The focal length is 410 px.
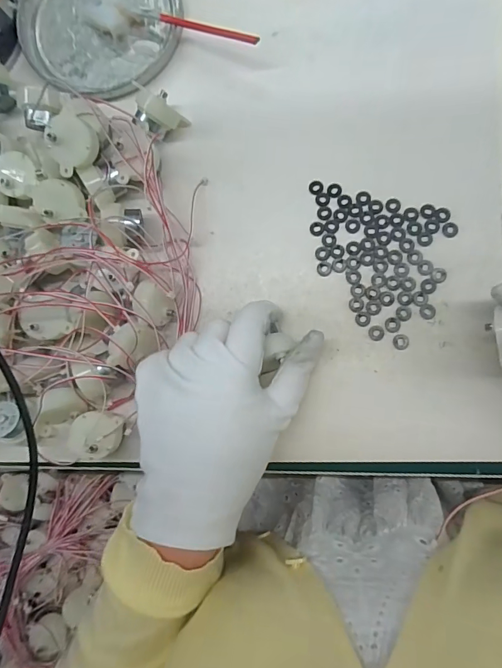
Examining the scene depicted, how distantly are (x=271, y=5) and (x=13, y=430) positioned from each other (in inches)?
14.35

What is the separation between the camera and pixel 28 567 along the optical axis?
15.58 inches

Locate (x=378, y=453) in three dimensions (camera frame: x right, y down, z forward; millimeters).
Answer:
(87, 80, 273)

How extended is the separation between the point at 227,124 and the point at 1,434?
27.2 cm

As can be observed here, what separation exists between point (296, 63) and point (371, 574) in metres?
0.35

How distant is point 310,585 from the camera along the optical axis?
0.22m

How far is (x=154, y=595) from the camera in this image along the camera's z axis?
0.787 feet

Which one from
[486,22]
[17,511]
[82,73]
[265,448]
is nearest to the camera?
[265,448]

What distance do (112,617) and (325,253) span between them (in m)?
0.27

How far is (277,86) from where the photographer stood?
0.30 m

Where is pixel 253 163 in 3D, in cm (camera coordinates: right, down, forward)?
(0.2, -13.0, 30.3)

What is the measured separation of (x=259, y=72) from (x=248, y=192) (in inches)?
3.69

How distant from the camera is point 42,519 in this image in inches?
16.78

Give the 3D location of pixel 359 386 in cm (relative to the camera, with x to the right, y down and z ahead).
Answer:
(7.6, 3.5, 27.7)

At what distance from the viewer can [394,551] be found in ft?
0.81

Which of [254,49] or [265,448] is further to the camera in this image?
[254,49]

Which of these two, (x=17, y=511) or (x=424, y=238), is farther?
(x=17, y=511)

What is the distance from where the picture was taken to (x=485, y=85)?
0.27 meters

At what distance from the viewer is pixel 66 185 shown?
288mm

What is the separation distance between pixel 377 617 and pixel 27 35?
1.523ft

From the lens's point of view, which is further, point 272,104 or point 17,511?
point 17,511

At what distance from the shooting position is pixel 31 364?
29.4cm

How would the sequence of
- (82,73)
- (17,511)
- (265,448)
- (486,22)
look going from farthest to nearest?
(17,511) → (82,73) → (486,22) → (265,448)
